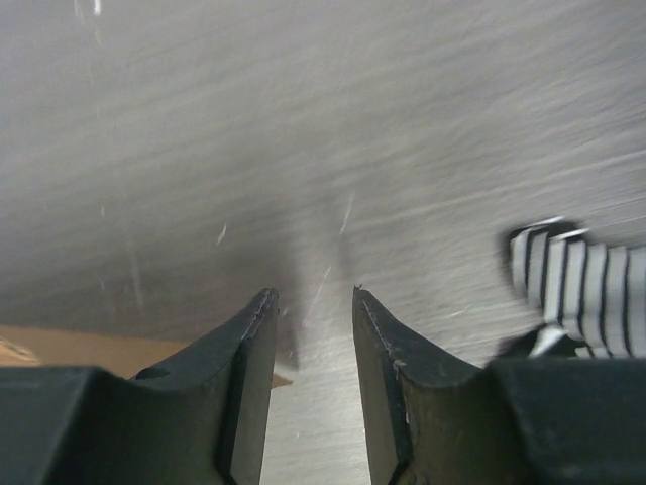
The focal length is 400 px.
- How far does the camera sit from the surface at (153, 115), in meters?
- 0.298 m
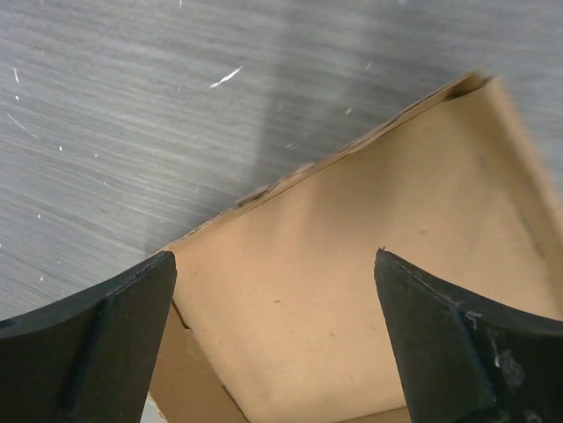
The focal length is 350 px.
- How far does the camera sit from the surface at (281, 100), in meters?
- 0.217 m
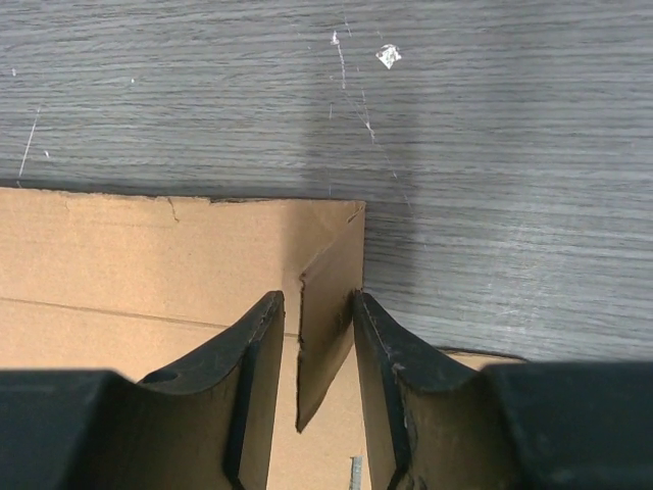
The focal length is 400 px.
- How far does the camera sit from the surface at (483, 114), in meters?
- 0.132 m
